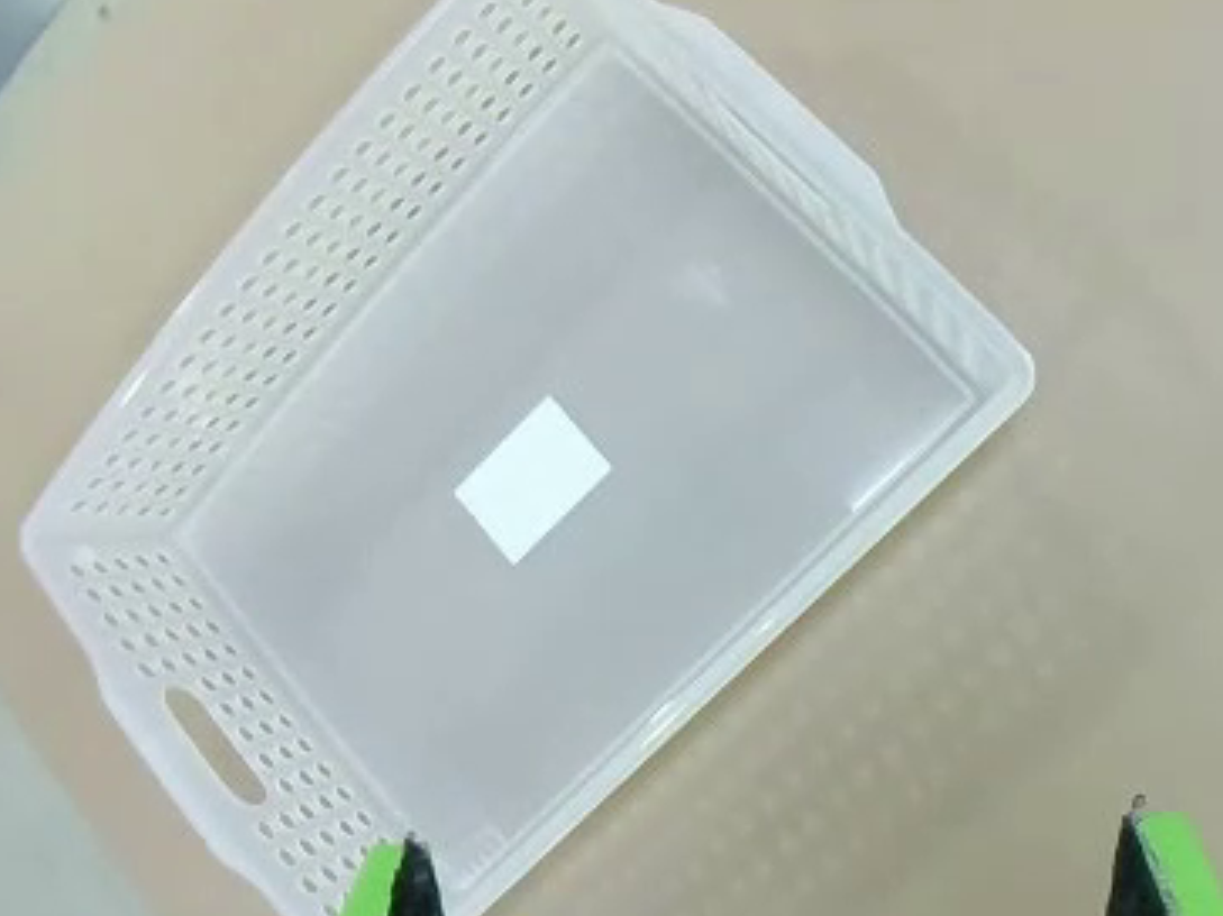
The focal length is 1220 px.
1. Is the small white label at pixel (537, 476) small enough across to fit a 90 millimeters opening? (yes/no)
yes
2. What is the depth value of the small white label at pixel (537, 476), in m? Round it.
0.42 meters
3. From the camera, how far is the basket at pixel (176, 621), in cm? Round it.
43 centimeters
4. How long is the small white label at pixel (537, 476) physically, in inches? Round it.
2 inches
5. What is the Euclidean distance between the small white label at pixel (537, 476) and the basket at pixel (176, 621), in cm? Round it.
15 centimeters
